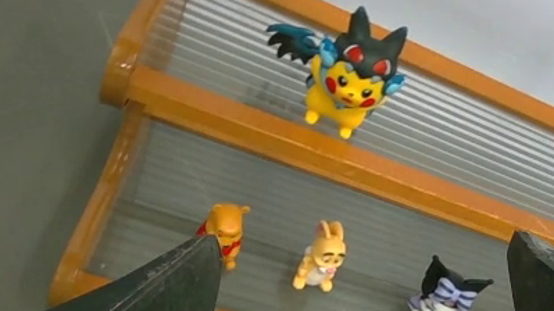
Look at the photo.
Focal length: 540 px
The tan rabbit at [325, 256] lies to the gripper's left.
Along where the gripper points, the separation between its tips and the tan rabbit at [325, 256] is 12 cm.
